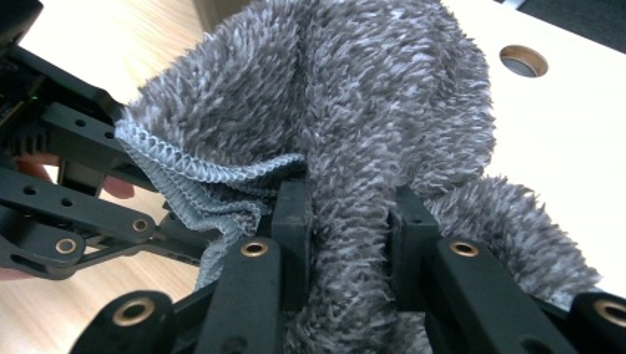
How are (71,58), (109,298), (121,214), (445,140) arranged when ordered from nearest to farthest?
(445,140), (121,214), (109,298), (71,58)

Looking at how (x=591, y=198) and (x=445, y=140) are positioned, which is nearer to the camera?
(x=445, y=140)

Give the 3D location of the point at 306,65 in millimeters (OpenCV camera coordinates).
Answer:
(-2, -31, 89)

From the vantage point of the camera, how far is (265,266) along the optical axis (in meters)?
0.06

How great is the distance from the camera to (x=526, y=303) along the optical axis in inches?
2.15

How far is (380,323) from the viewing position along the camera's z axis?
0.256 ft

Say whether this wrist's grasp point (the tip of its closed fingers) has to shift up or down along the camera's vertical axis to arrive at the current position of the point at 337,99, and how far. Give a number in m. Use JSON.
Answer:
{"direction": "up", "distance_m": 0.027}

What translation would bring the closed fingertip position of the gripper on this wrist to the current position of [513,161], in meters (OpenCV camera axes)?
(0.161, -0.019, 0.158)

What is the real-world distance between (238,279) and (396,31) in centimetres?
7.2

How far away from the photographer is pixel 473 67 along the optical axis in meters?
0.10

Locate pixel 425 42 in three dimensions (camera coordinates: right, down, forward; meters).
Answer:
(0.030, -0.036, 0.085)

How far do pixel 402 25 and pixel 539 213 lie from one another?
0.216 ft

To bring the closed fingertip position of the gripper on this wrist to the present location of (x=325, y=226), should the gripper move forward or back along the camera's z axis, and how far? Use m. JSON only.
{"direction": "back", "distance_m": 0.029}

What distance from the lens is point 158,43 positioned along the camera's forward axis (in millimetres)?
321

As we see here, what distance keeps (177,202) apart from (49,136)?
3.09 inches

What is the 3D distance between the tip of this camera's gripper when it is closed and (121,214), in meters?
0.08

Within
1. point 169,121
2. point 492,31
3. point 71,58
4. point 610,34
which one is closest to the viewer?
point 169,121

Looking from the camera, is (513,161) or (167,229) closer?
(167,229)

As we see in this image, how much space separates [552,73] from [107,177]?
1.321ft

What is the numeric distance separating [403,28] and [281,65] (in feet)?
0.11

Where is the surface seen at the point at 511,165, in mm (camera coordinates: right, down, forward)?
(167, -9, 268)

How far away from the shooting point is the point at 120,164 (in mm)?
142

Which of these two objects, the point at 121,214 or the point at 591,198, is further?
the point at 591,198

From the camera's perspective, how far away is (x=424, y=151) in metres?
0.10

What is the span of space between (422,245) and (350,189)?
0.02m

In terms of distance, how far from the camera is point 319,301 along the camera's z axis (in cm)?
7.9

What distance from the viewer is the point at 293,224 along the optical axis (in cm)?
7.3
